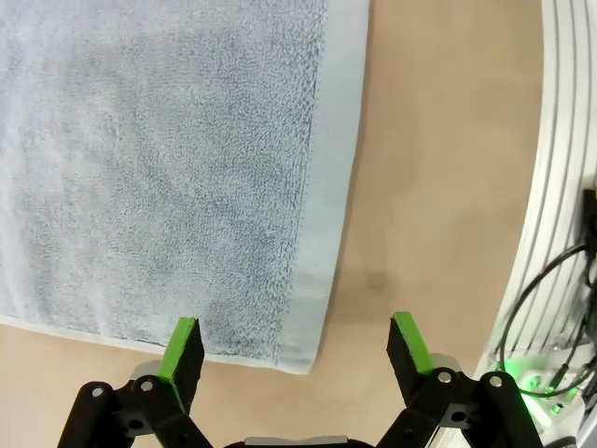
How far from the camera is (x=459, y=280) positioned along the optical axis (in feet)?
0.515

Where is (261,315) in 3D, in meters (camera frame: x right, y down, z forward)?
(-0.017, 0.042, 0.159)

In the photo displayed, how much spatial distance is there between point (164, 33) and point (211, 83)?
0.105 ft

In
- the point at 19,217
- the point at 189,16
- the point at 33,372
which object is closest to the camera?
the point at 189,16

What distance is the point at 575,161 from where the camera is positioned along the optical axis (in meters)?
0.277

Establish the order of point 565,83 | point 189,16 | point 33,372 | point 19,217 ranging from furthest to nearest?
point 565,83, point 33,372, point 19,217, point 189,16

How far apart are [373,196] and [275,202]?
4.2 cm

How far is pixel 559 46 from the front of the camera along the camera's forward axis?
0.238m

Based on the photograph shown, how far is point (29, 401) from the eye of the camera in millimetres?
185

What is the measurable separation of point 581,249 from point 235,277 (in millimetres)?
393

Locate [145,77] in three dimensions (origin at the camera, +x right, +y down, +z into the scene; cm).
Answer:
(-6.4, -6.4, 12.3)

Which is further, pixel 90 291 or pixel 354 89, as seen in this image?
pixel 90 291

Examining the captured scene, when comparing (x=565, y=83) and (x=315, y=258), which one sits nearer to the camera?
(x=315, y=258)

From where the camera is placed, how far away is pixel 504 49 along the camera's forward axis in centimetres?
12.2

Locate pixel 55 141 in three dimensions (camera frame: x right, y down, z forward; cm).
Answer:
(-11.5, -4.2, 12.9)

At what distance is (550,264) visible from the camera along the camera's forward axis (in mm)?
312

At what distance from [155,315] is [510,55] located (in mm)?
216

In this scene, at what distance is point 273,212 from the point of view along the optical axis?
0.144 m

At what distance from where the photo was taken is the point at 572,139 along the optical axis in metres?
0.270

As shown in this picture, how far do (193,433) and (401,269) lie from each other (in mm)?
115

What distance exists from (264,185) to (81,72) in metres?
0.101

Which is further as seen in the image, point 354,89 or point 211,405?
point 211,405

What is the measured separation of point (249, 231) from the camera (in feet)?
0.478
